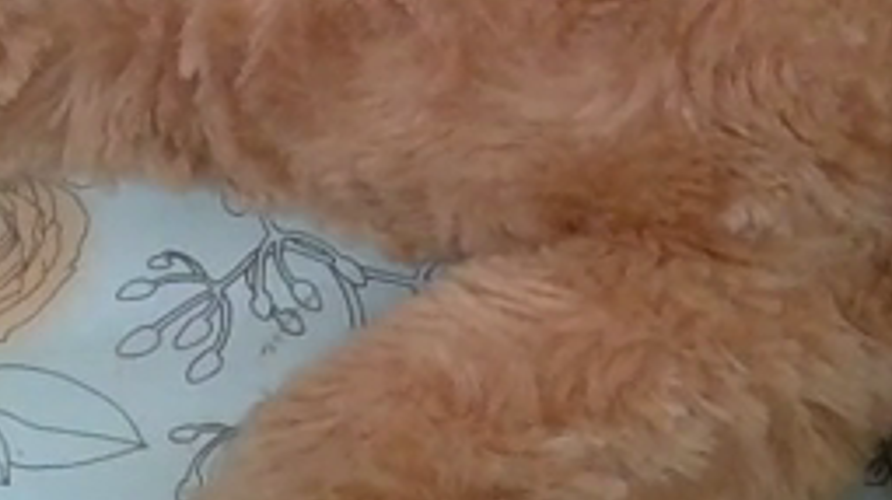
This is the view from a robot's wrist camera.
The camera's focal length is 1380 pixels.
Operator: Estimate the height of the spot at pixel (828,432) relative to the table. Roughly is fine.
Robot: approx. 3 cm
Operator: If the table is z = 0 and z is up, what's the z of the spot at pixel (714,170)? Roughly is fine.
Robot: approx. 5 cm
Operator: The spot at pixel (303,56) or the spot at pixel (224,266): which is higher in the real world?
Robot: the spot at pixel (303,56)
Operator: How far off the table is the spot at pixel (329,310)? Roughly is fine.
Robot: approx. 0 cm
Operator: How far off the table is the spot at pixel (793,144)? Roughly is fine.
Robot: approx. 6 cm
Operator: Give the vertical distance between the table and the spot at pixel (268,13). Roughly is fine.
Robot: approx. 5 cm
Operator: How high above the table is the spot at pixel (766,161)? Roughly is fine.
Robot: approx. 5 cm
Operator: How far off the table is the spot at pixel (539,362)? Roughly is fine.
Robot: approx. 4 cm
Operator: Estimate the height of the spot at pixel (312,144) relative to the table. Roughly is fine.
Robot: approx. 4 cm
